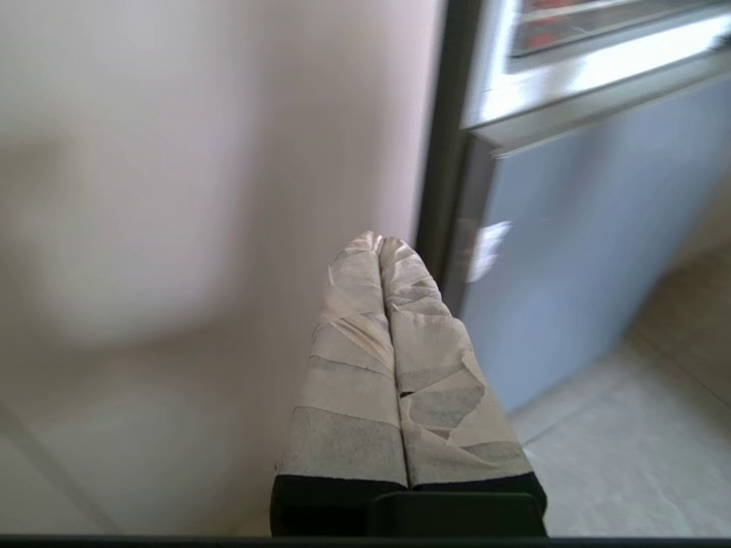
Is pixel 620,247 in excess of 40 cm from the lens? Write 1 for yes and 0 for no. 1
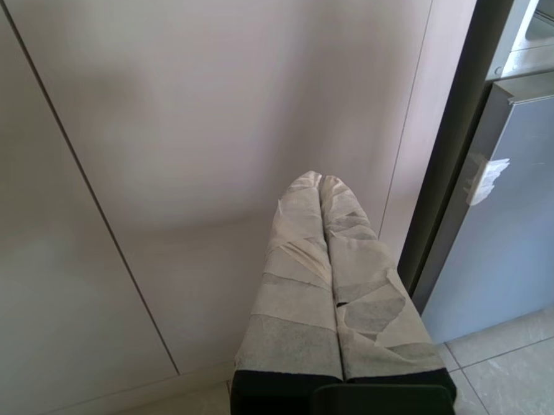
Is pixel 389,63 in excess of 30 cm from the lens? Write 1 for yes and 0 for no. 1
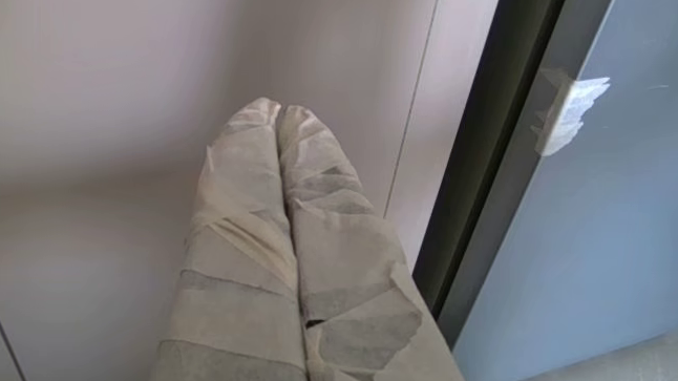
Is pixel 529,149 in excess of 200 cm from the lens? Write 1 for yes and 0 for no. 0
